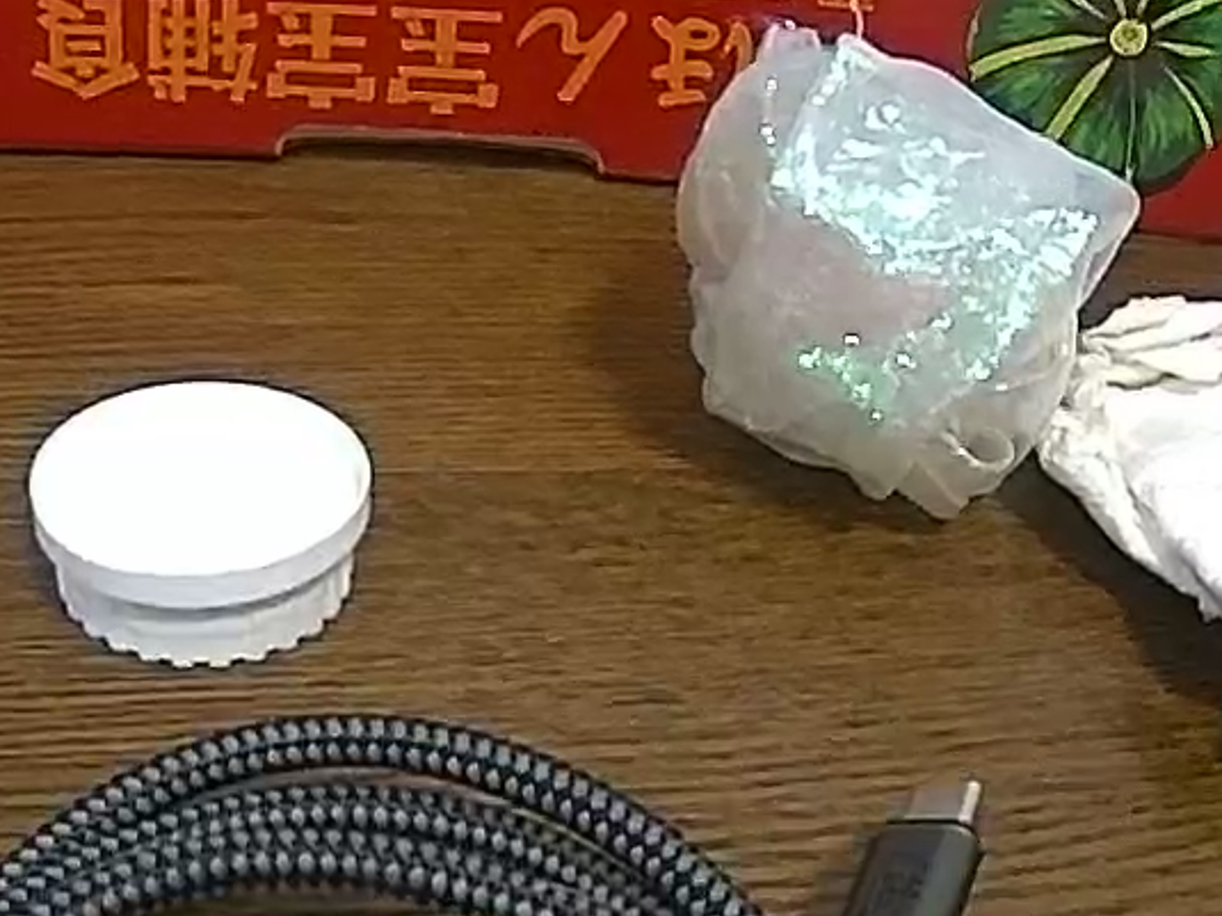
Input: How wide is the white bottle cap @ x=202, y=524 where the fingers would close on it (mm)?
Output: 38 mm
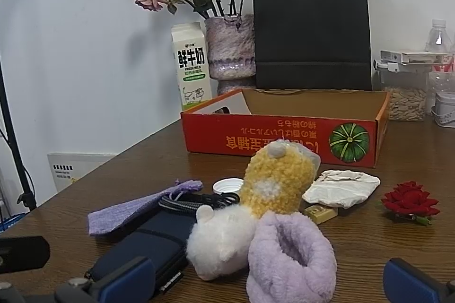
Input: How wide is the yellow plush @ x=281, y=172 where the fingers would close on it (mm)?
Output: 52 mm
